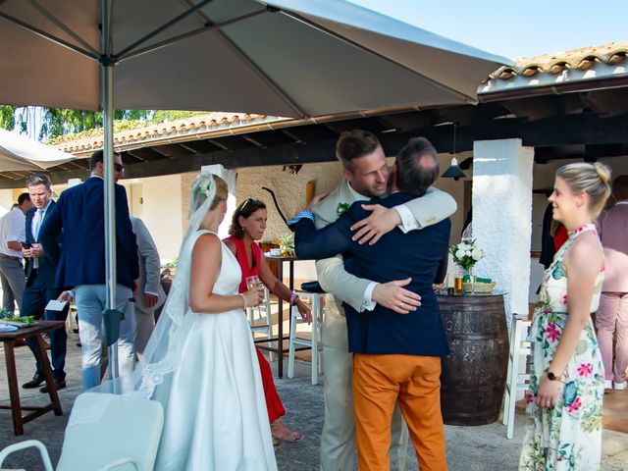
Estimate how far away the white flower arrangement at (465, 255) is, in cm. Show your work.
Edges: (475, 239), (454, 262)
True size: about 22.8 cm
Size in pixels = sqrt((475 - 454)^2 + (262 - 239)^2) = 31 px
Focal length: about 620 px
Distance from the camera = focal length * true size / size in pixels = 620 * 22.8 / 31 = 456.0 cm
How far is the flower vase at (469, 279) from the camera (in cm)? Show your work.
Edges: (470, 268), (467, 293)
True size: about 18.4 cm
Size in pixels = sqrt((470 - 467)^2 + (293 - 268)^2) = 25 px
Distance from the camera = focal length * true size / size in pixels = 620 * 18.4 / 25 = 456.3 cm
